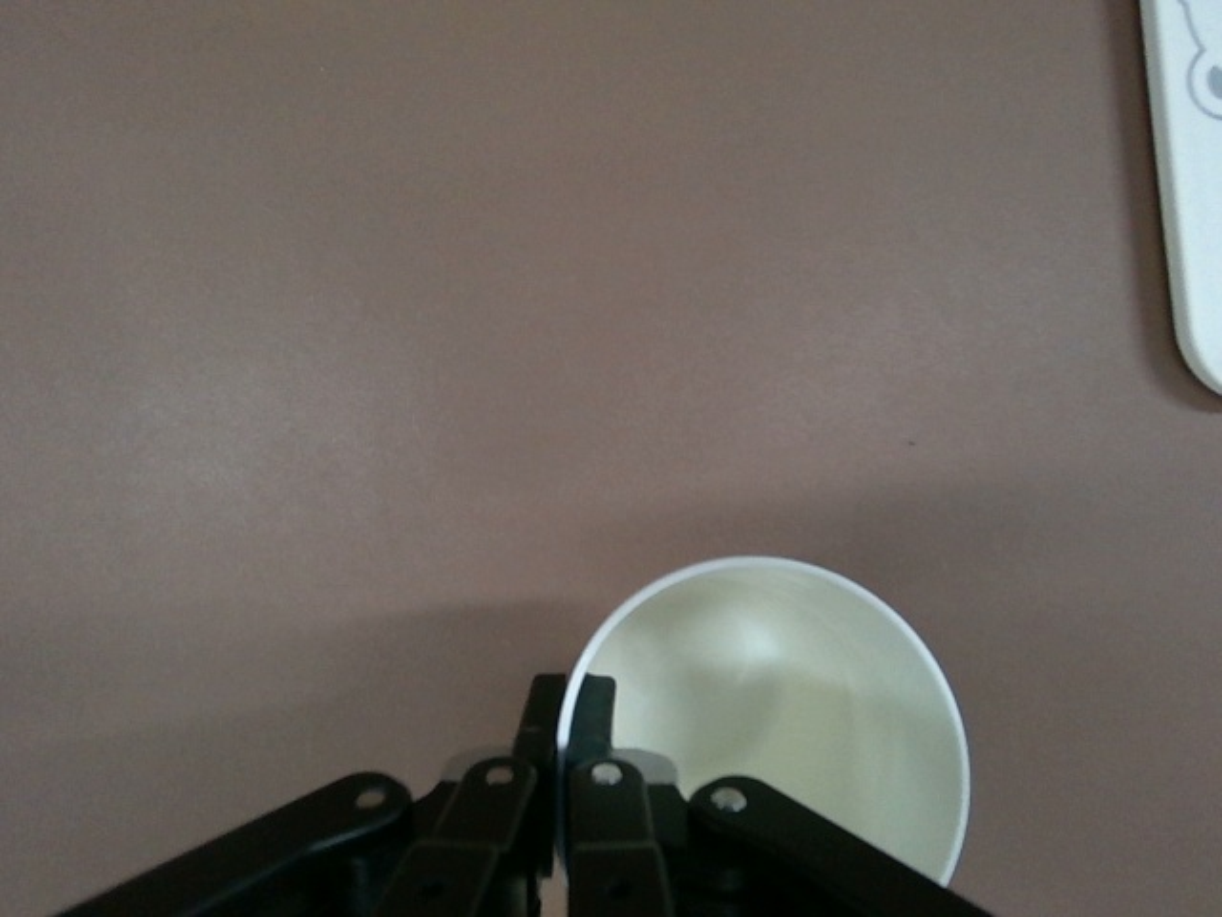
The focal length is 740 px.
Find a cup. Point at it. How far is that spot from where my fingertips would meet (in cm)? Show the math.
Where the fingertips would meet: at (570, 746), depth ≈ 16.4 cm
Cup: at (757, 667), depth ≈ 20.0 cm
Ahead = object depth - fingertip depth = 20.0 - 16.4 = 3.6 cm
Right of the fingertips ≈ 4.8 cm
Down from the fingertips ≈ -0.8 cm
Total distance = √(ahead² + right² + down²) = √(3.6² + 4.8² + (-0.8)²) = 6.1 cm
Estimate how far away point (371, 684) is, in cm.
26.1
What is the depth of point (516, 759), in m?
0.125
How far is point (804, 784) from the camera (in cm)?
18.1
